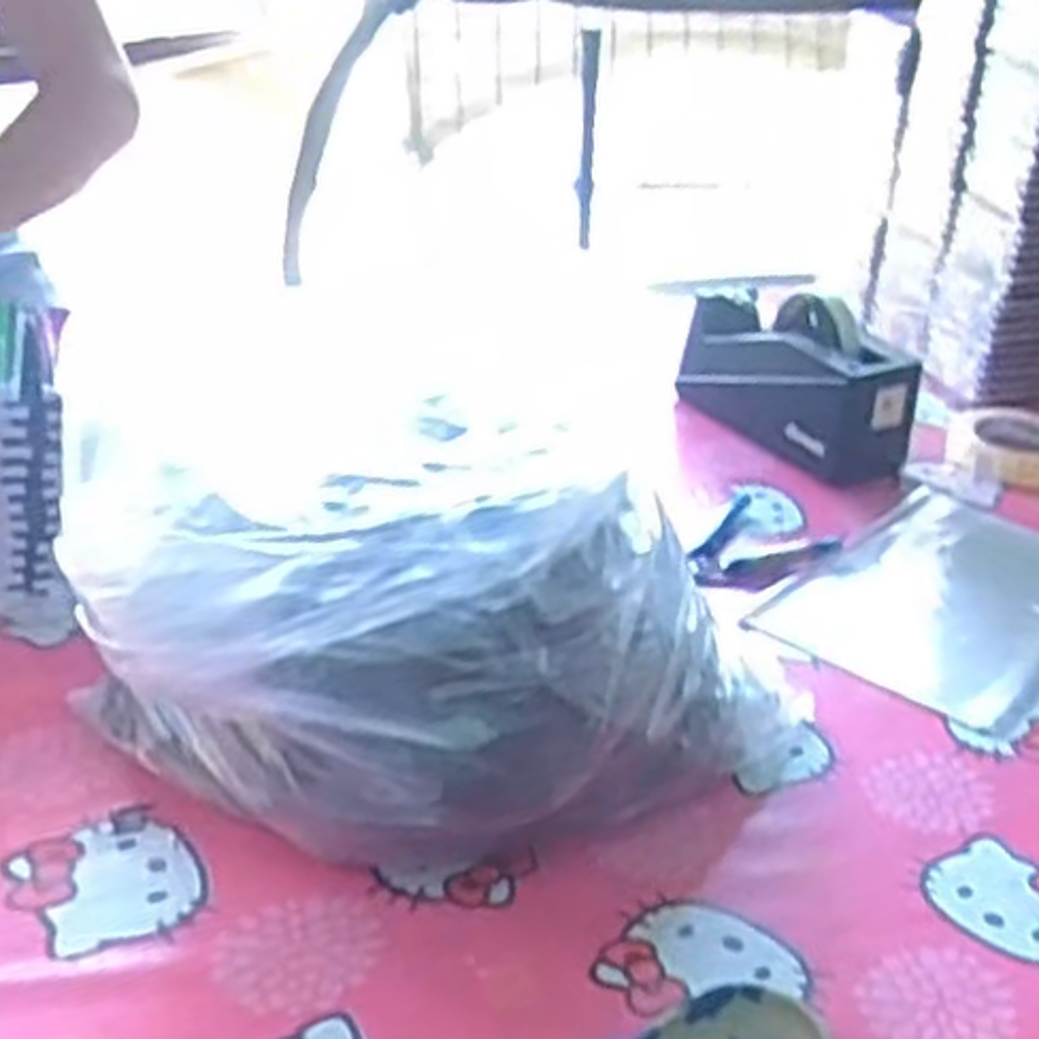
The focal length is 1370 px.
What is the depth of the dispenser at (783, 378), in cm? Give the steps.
Edges: (680, 358), (911, 431)
True size ≈ 19.1 cm
Size in pixels = √((911 - 680)² + (431 - 358)²) = 242 px
Distance = focal length × true size / size in pixels = 1370 × 19.1 / 242 = 108.1 cm
